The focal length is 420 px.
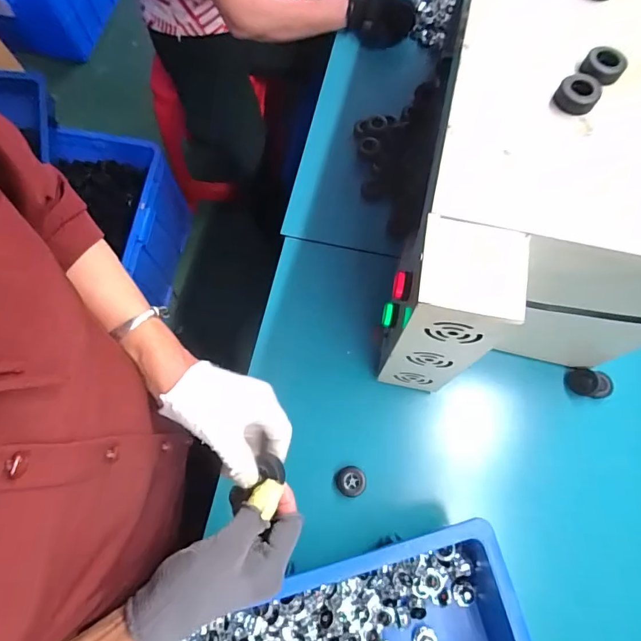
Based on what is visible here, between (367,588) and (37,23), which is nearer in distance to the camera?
(367,588)

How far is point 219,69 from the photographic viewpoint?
1087 millimetres

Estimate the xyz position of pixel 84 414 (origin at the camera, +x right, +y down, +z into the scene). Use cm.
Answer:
(-14.6, 5.8, 25.6)

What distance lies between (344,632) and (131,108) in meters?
1.93

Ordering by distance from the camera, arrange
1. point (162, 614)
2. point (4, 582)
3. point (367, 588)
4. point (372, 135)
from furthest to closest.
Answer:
1. point (372, 135)
2. point (367, 588)
3. point (162, 614)
4. point (4, 582)

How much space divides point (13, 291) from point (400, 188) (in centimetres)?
58.7

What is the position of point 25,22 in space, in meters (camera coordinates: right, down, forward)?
(-1.071, -1.083, 1.509)

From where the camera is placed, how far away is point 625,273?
0.37 m

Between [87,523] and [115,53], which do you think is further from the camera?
[115,53]

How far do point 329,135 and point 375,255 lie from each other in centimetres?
24.6

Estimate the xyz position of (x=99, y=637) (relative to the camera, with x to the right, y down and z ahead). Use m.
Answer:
(-0.167, 0.239, 0.314)

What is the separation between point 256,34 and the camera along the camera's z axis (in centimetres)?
77.9

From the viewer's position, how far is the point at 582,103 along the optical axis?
38.6 centimetres

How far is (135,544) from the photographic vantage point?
35.6cm

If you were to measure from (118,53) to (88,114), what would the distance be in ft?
0.93

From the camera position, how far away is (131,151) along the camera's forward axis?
3.867ft

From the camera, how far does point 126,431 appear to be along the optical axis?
0.31 m

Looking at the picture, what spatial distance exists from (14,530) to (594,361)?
0.62 meters

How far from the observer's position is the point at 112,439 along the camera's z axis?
0.950 feet

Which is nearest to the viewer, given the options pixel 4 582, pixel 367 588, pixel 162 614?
pixel 4 582

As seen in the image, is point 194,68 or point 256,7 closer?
point 256,7

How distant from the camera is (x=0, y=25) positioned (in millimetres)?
1540

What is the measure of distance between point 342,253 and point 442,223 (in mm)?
305
